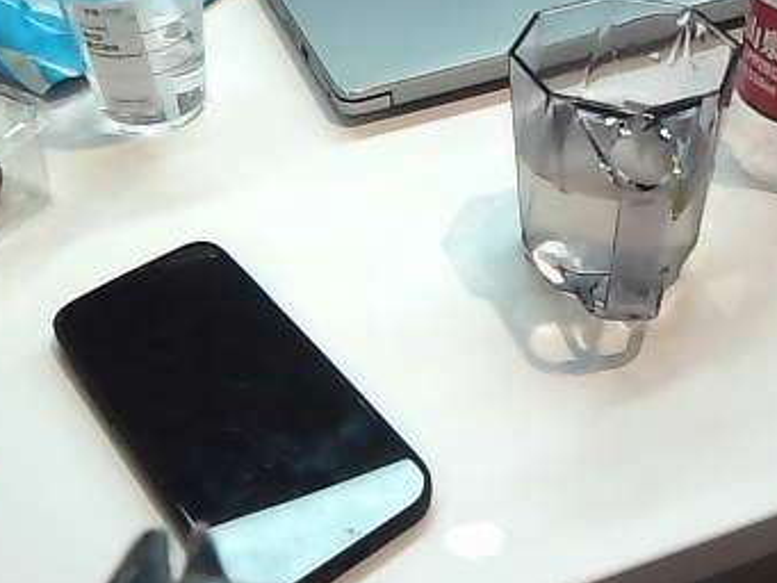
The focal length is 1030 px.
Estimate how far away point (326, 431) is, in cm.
37.1
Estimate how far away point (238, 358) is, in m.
0.402
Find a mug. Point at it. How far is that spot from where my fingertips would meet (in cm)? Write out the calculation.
Where the fingertips would meet: at (175, 572), depth ≈ 9.5 cm
Mug: at (616, 158), depth ≈ 35.0 cm
Ahead = object depth − fingertip depth = 35.0 − 9.5 = 25.5 cm
Right of the fingertips ≈ 12.4 cm
Down from the fingertips ≈ -3.8 cm
Straight-line distance = √(ahead² + right² + down²) = √(25.5² + 12.4² + (-3.8)²) = 28.6 cm
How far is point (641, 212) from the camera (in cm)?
35.1
